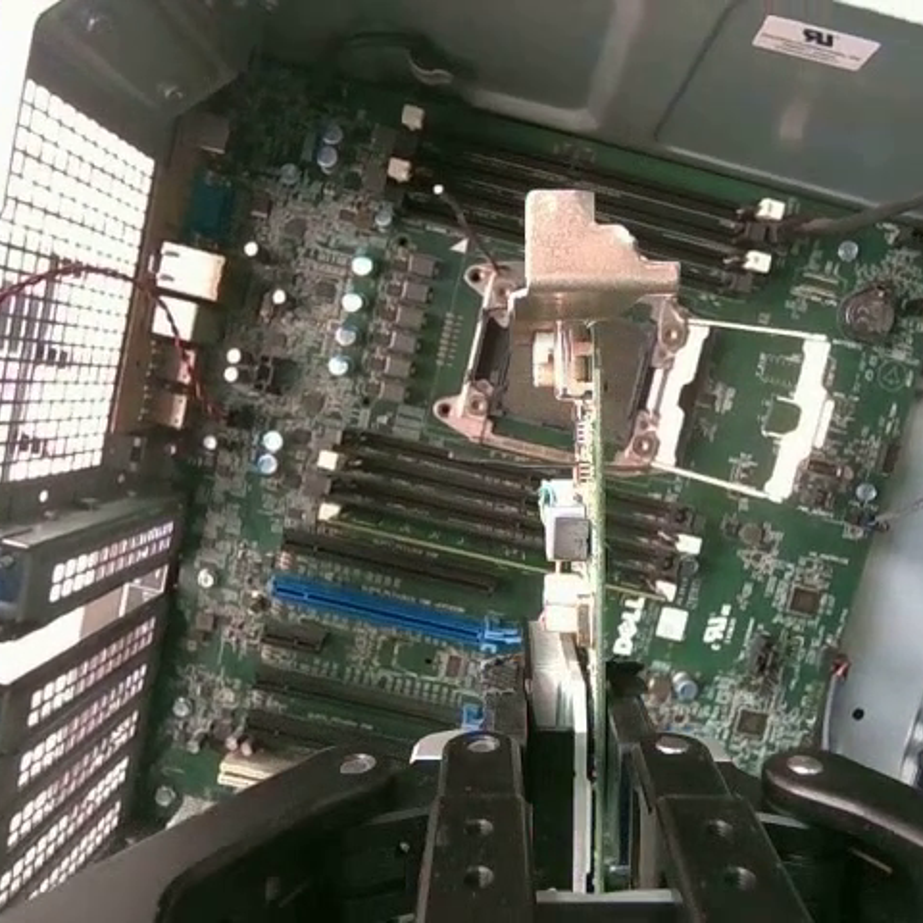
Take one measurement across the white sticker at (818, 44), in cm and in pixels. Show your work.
True size ≈ 3.0 cm
Edge pixels: (760, 29), (868, 57)
Apparent size = √((868 - 760)² + (57 - 29)²) = 112 px
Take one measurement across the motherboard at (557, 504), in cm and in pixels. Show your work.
True size ≈ 29.2 cm
Edge pixels: (180, 434), (863, 562)
Apparent size = √((863 - 180)² + (562 - 434)²) = 695 px
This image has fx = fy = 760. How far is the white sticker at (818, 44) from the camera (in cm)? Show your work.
Distance from the camera = focal length × true size / apparent size = 760 × 3.0 / 112 = 20.4 cm
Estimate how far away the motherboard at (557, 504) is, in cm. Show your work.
Distance from the camera = focal length × true size / apparent size = 760 × 29.2 / 695 = 31.9 cm
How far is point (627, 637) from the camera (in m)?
0.325
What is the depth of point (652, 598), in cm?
32.4
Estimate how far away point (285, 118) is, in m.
0.301
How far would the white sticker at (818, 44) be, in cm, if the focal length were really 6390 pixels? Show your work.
Distance from the camera = focal length × true size / apparent size = 6390 × 3.0 / 112 = 171.2 cm
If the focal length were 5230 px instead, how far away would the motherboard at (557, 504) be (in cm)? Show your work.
Distance from the camera = focal length × true size / apparent size = 5230 × 29.2 / 695 = 219.7 cm
